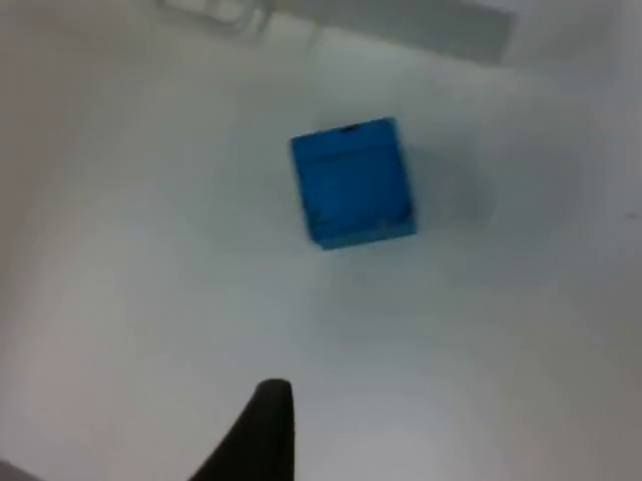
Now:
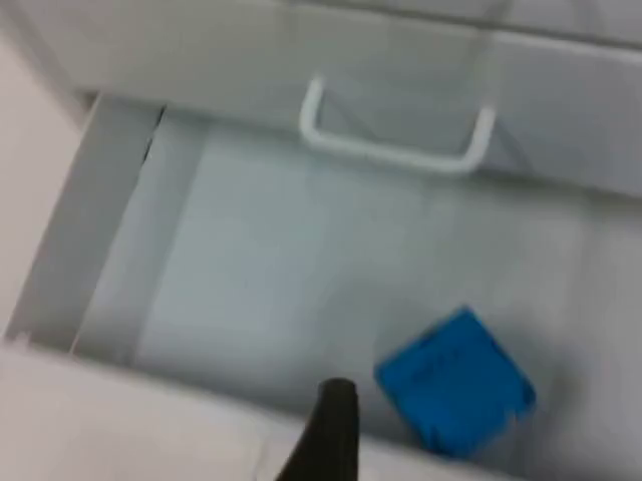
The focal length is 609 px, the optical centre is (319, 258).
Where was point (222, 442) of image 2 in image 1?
out of view
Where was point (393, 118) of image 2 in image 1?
out of view
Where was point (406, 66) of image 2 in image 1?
out of view
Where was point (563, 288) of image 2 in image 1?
out of view
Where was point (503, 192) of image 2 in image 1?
out of view
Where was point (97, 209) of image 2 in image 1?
out of view
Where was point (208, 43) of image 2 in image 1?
out of view
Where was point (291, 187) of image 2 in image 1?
out of view
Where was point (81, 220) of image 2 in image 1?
out of view
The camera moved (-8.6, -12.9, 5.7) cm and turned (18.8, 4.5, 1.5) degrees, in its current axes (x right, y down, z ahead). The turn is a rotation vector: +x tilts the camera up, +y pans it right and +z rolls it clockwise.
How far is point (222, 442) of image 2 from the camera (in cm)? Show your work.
In image 1: out of view, so can't triangulate
Estimated depth ≈ 31.9 cm
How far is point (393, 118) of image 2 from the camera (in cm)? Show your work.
In image 1: out of view, so can't triangulate
Estimated depth ≈ 25.2 cm
